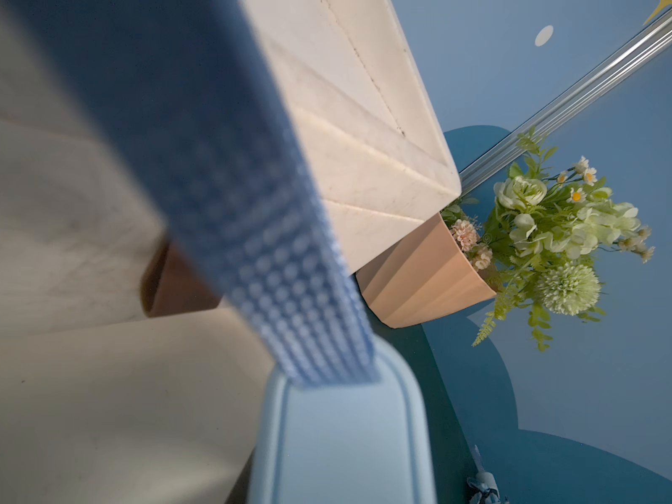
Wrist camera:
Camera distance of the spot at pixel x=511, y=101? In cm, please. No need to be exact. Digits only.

52

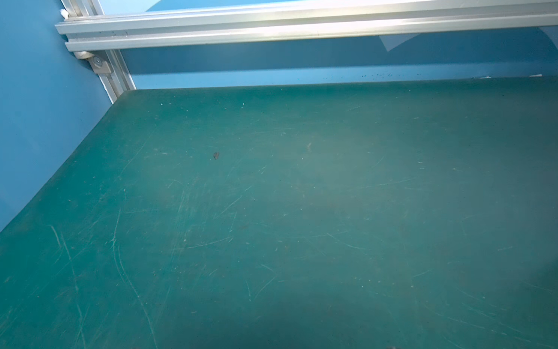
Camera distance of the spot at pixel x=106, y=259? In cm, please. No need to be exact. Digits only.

19

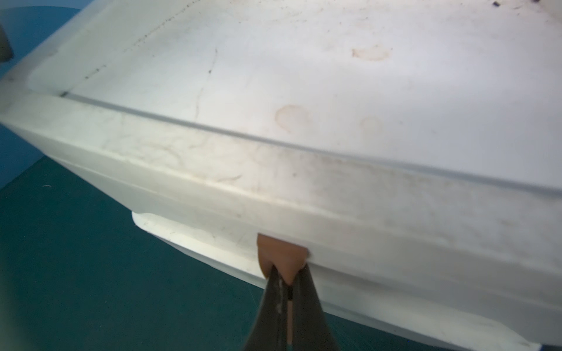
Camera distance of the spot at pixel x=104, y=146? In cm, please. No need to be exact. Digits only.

7

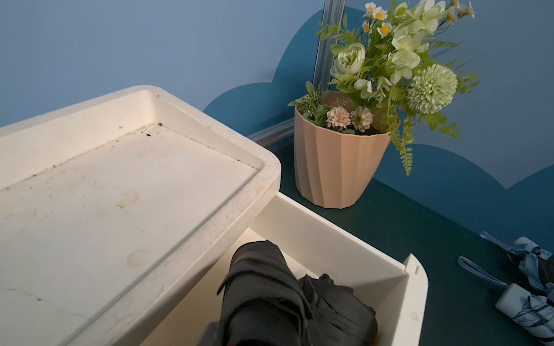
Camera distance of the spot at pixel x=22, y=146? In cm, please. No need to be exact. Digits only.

19

